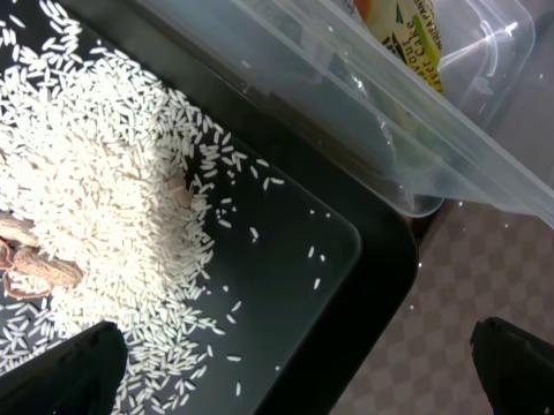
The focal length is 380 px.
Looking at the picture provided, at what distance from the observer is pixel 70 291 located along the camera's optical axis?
0.176m

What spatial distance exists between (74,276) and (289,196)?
107mm

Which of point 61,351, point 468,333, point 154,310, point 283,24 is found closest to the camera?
point 61,351

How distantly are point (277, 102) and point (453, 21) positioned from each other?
116 millimetres

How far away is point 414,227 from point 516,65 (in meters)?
0.113

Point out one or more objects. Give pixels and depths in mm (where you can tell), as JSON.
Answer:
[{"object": "clear tub", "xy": [524, 127]}, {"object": "green-and-orange wrapper", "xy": [414, 40], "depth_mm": 177}, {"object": "black tray", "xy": [316, 219], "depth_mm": 200}]

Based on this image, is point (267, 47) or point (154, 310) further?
point (154, 310)

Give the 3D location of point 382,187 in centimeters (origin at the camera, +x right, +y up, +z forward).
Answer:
(5.8, 1.1, 20.1)

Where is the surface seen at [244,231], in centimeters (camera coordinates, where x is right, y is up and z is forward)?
(-1.6, -1.2, 19.2)

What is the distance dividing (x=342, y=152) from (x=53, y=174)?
136 mm

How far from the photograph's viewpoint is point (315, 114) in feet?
0.588

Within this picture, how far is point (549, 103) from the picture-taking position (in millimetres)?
170

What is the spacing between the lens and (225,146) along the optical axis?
0.187m

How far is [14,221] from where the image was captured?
16.9cm

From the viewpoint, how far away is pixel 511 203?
12.2 cm

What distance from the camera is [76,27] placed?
0.561 ft

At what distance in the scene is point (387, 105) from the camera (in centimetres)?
11.2

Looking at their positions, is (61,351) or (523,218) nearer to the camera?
(61,351)
